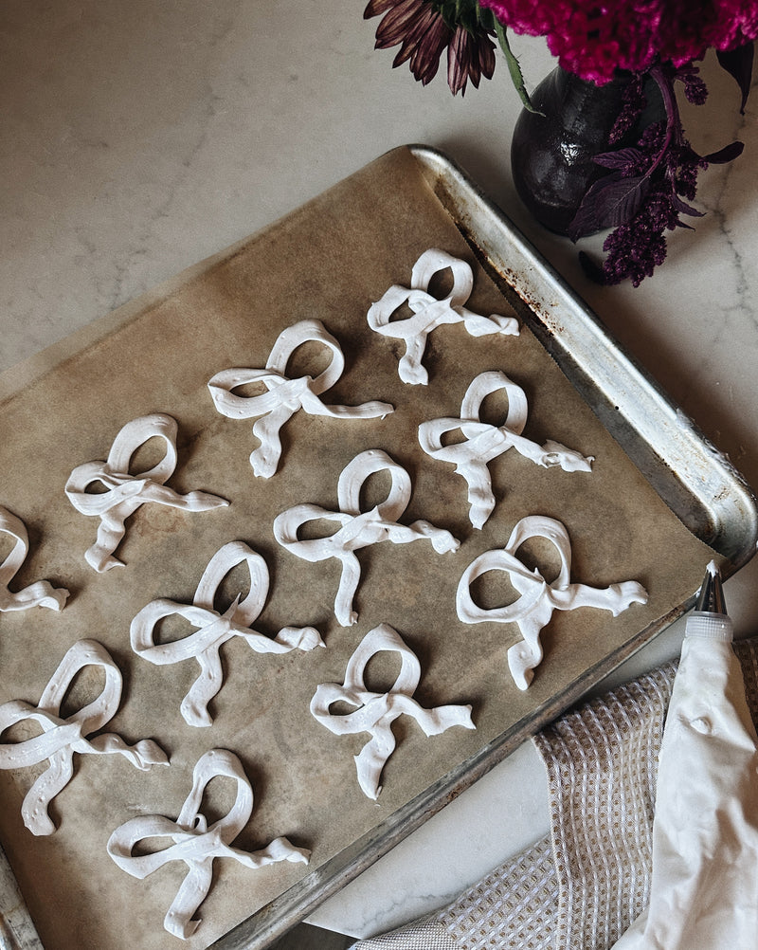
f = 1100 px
**Question:** Measure the width of the star piping nozzle at 711,610 from the image. (Unit: centimeters) Leave out the unit.
**Answer:** 1.8

**Question:** In the real world, how wide is the piped meringue loop at 197,840 (centimeters)? Leave out the unit.
**Answer:** 8.3

**Question:** how long the star piping nozzle at 711,610 in real life
(Unit: centimeters) Leave out the unit.
**Answer:** 4.5

**Question:** What distance separates the piped meringue loop at 197,840 from the camera (centimeters)? Leave out the unit.
**Answer:** 64.9

